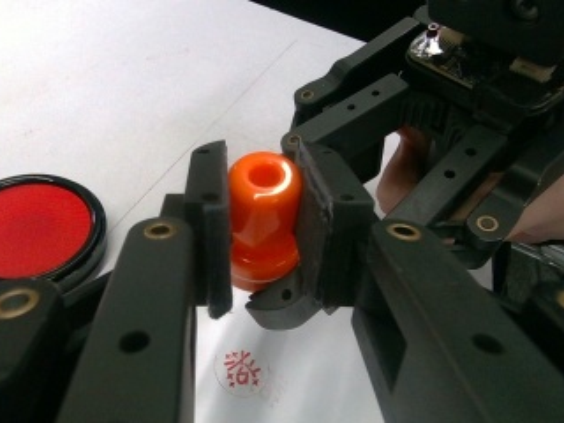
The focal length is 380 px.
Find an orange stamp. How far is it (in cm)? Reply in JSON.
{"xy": [263, 215], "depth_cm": 9.6}
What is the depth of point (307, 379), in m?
0.164
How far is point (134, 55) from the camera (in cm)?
31.7
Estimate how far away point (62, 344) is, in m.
0.063
